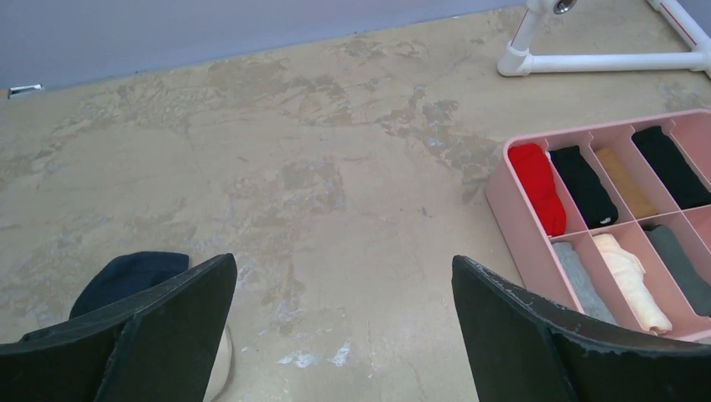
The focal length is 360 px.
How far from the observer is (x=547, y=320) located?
0.081m

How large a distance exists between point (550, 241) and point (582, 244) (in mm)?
36

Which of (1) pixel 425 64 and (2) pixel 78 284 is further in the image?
(1) pixel 425 64

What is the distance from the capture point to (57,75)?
1.658 feet

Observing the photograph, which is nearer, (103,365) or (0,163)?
(103,365)

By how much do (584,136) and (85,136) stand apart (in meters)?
0.626

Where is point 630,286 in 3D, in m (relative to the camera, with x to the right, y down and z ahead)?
(0.271, 0.085, 0.359)

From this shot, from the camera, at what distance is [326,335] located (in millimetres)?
373

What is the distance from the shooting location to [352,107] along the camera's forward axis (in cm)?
52.0

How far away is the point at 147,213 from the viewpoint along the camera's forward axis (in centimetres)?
42.1

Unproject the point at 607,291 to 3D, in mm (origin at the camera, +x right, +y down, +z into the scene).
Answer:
(246, 89, 356)

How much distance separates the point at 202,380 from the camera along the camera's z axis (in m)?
0.117

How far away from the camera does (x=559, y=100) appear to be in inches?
21.89

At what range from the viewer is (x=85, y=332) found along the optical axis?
0.238 ft

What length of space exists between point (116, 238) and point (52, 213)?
0.280ft

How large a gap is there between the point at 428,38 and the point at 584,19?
312mm

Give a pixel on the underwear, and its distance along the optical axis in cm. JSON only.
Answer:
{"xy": [126, 280], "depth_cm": 34.9}

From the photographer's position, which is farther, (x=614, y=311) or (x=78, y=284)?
(x=78, y=284)
